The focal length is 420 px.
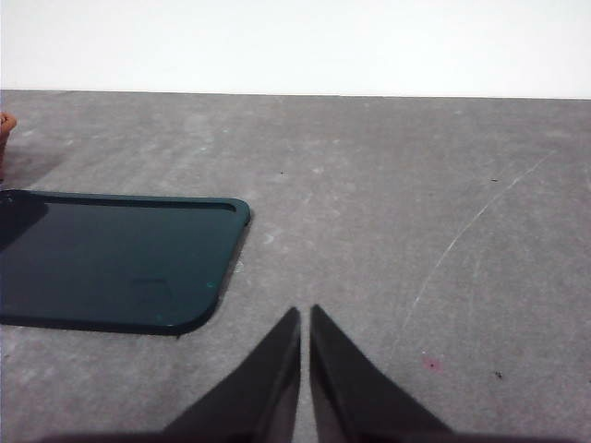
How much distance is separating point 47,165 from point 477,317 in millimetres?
478

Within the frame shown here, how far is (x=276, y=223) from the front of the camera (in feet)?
1.229

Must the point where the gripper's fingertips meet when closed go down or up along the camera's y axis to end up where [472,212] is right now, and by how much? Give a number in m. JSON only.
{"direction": "up", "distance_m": 0.037}

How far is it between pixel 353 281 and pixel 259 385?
234 millimetres

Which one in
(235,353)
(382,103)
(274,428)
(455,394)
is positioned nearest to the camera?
(274,428)

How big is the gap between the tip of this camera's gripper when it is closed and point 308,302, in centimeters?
17.0

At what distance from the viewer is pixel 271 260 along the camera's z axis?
0.331m

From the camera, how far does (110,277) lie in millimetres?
312

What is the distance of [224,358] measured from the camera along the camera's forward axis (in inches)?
9.93

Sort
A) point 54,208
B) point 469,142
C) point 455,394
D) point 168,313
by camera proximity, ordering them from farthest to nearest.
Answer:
1. point 469,142
2. point 54,208
3. point 168,313
4. point 455,394

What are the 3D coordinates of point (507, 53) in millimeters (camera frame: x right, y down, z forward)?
(301, -245, 616)

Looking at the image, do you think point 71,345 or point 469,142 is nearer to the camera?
point 71,345

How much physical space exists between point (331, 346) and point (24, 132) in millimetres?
635

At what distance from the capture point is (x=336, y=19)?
2.036ft

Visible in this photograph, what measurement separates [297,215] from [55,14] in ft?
1.913

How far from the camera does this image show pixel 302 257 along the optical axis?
0.333 meters

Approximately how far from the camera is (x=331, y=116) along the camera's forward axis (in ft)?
1.990

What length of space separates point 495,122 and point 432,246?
32.0 cm

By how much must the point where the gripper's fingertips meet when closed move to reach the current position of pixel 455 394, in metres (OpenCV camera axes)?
(0.083, 0.066, 0.106)

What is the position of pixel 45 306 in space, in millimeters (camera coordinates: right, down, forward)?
(-176, 59, 286)

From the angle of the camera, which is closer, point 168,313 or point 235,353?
point 235,353

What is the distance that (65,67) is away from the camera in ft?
2.343

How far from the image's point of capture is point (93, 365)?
0.820ft

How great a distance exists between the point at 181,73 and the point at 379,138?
1.203ft

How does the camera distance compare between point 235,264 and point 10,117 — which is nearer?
point 235,264

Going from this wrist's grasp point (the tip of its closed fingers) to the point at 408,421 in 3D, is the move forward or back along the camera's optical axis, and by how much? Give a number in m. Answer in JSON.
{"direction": "back", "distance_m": 0.055}

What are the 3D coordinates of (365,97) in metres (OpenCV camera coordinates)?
(0.102, -0.200, 0.679)
